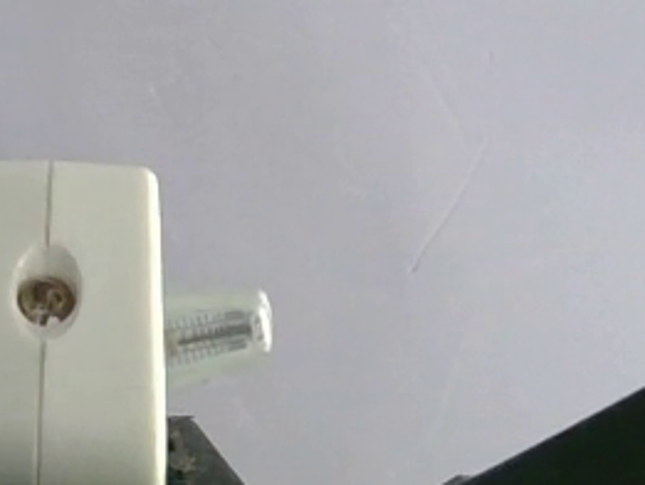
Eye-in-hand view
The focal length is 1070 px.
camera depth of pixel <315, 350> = 33.1 inches
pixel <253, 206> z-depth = 33.0 inches
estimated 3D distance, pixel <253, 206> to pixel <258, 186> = 0.6 inches
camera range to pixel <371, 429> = 33.2 inches
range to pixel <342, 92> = 33.0 inches
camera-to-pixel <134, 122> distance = 32.8 inches
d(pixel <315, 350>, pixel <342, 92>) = 7.8 inches
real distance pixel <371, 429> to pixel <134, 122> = 11.8 inches
